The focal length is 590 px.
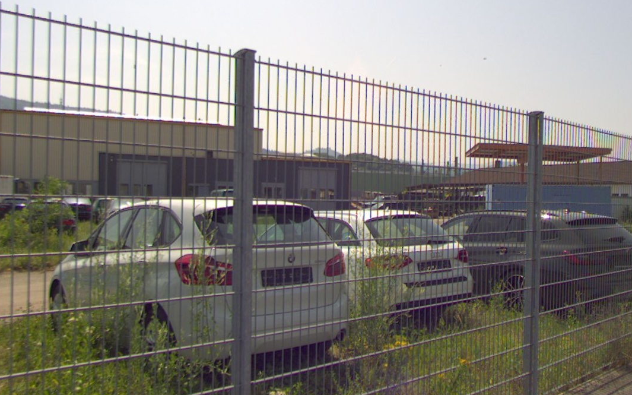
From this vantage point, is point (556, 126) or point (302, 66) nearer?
point (302, 66)

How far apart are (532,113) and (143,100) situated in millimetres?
2852

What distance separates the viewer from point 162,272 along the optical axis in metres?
5.04

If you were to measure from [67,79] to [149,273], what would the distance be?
10.2 feet

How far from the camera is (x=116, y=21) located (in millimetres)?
2145

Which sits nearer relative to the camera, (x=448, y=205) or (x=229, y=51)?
(x=229, y=51)

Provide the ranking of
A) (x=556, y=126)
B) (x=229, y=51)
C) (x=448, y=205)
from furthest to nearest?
1. (x=556, y=126)
2. (x=448, y=205)
3. (x=229, y=51)

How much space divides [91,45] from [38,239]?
2.29 feet

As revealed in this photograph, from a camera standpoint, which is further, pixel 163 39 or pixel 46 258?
pixel 163 39

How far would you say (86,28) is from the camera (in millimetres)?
2216

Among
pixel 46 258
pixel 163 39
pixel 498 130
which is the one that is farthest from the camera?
pixel 498 130

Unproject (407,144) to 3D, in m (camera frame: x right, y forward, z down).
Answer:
(0.52, 3.32, -0.29)

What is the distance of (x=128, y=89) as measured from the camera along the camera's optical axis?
2.31 metres

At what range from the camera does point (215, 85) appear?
98.2 inches

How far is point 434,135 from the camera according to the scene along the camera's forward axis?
3.41 m

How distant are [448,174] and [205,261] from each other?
180 centimetres

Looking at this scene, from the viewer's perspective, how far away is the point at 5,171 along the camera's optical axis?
6.31 ft

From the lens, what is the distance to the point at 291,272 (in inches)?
197

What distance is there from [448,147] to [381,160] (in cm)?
59

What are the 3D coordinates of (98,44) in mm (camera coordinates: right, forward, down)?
(-825, 2271, -557)

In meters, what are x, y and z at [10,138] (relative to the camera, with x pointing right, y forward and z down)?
(-1.02, 2.02, -0.19)

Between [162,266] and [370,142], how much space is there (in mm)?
2620

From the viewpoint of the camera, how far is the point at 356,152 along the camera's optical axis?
3.03 m
